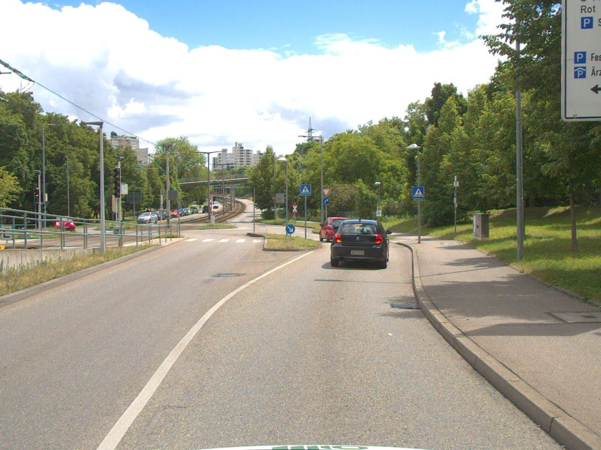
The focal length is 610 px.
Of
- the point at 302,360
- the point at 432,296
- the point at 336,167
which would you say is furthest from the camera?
the point at 336,167

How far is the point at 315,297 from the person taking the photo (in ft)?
38.1

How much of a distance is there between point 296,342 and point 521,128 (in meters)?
12.2

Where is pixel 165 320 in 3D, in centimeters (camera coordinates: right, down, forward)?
(-203, 136, 905)

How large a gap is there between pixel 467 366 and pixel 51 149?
8032 centimetres

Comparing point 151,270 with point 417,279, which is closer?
point 417,279

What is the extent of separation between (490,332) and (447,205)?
122ft

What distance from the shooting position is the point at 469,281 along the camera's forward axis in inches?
521

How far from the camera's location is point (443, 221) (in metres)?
44.2

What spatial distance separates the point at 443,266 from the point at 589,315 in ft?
28.4

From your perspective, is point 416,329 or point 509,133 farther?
point 509,133

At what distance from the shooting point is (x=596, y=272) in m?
12.8

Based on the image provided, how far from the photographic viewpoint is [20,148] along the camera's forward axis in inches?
2509

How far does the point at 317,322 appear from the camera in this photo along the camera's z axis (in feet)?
29.4

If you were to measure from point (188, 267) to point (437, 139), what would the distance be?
102ft

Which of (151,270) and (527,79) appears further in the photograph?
(151,270)

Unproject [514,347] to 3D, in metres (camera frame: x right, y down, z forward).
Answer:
(2.37, 1.30, 6.75)

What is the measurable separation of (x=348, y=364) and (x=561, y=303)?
4.83m

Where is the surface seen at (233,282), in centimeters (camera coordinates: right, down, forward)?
(-153, 125, 1383)

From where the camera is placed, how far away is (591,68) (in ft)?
29.8

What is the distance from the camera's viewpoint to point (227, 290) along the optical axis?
1244 centimetres

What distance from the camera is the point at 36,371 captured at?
6073 millimetres

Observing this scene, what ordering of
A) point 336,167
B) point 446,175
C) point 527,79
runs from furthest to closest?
point 336,167 → point 446,175 → point 527,79
